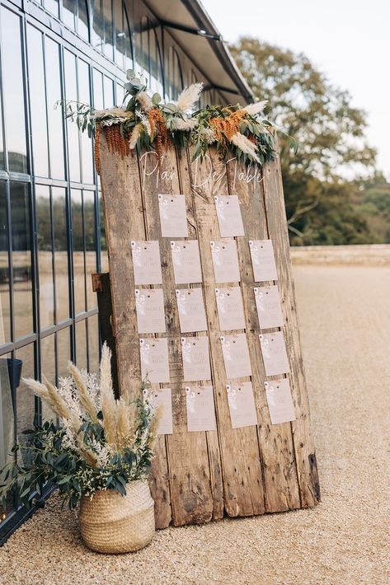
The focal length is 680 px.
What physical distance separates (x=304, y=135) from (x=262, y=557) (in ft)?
100

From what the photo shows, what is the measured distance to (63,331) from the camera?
14.9ft

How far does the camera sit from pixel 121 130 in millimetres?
3582

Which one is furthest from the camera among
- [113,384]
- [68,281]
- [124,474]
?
[68,281]

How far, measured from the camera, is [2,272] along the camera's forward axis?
3.55 meters

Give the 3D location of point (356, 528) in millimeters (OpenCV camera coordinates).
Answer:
(858, 1255, 3609)

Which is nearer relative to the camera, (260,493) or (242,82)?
(260,493)

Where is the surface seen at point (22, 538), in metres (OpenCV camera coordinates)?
(-0.89, 1.27, 3.50)

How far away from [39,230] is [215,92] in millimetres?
8127

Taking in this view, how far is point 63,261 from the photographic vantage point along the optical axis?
4.62 m

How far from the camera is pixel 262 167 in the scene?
3.86 meters

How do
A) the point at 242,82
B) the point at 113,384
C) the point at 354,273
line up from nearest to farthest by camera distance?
the point at 113,384 → the point at 242,82 → the point at 354,273

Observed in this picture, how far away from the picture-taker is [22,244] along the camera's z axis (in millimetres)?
3814

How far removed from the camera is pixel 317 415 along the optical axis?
614cm

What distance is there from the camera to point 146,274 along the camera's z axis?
3.65 m

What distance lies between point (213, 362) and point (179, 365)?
0.19 meters

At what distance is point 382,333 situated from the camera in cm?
1098

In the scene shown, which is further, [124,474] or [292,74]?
[292,74]

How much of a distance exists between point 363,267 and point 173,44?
16.1 meters

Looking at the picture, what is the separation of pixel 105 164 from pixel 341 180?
29.5m

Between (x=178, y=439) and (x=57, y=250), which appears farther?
(x=57, y=250)

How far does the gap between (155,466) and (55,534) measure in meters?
0.62

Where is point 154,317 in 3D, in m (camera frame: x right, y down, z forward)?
(-0.22, 0.13, 3.64)
